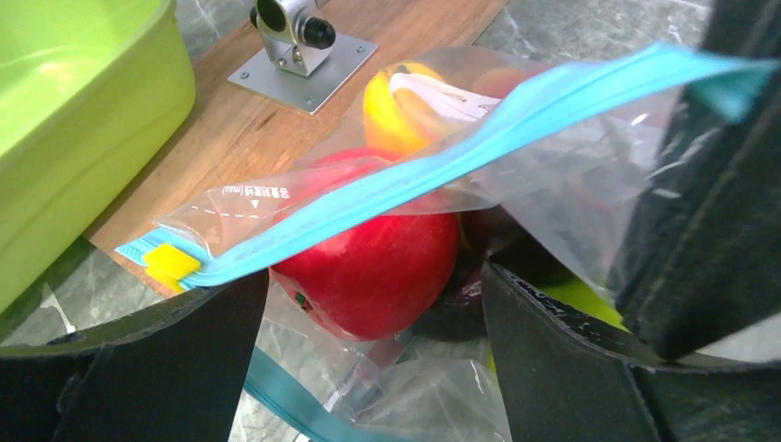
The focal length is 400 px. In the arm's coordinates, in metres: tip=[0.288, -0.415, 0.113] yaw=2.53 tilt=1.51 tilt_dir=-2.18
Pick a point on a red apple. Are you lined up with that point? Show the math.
Red apple: at (365, 281)
Spot straight below the gripper: (373, 270)
Gap right in the image ≈ -0.002 m
Gap up in the image ≈ -0.005 m
Image right, in the arm's axes = (cos(yaw), sin(yaw)) = (cos(2.53), sin(2.53)) = (-0.819, 0.574)
Image up, in the arm's axes = (-sin(yaw), cos(yaw)) = (-0.574, -0.819)
Move = gap right * image right + gap up * image up = -0.002 * (-0.819, 0.574) + (-0.005) * (-0.574, -0.819) = (0.005, 0.003) m
Goal = tip + move = (0.288, -0.415) + (0.005, 0.003) = (0.293, -0.412) m
Length of the move = sqrt(0.005^2 + 0.003^2) = 0.006 m
Lined up (within 0.02 m)? 0.006 < 0.02, so yes
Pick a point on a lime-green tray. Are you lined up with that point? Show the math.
Lime-green tray: at (99, 82)
Spot straight below the gripper: (373, 270)
Gap right in the image ≈ -0.164 m
Gap up in the image ≈ 0.126 m
Image right, in the arm's axes = (cos(yaw), sin(yaw)) = (cos(2.53), sin(2.53)) = (-0.819, 0.574)
Image up, in the arm's axes = (-sin(yaw), cos(yaw)) = (-0.574, -0.819)
Move = gap right * image right + gap up * image up = -0.164 * (-0.819, 0.574) + 0.126 * (-0.574, -0.819) = (0.062, -0.197) m
Goal = tip + move = (0.288, -0.415) + (0.062, -0.197) = (0.350, -0.612) m
Length of the move = sqrt(0.062^2 + (-0.197)^2) = 0.207 m
Lined up (within 0.02 m)? 0.207 >= 0.02, so no
